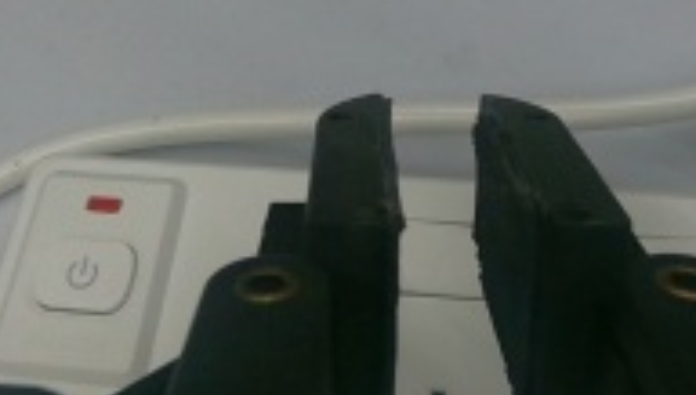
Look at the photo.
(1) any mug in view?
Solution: No, there's no mug in view.
(2) Checking: how far is the point at (498, 12) from the round power button near (81, 273) in cm? Digits only.
Solution: 11.4
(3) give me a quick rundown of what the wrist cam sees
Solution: Two dark gripper jaws are open in front of a white power strip on a plain grey surface. The strip has a button with a power symbol and a small red rectangle above it. A white cable runs behind the strip.
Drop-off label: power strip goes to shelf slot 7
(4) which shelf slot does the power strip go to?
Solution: Slot 7
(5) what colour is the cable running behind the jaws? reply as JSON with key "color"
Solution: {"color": "white"}
(6) I need to know: is the small red light near (103, 208) nearer the camera than the point at (614, 9) is? Reply YES or NO.
Solution: YES.
(7) So which is further, the point at (266, 284) or the round power button near (81, 273)?
Solution: round power button near (81, 273)
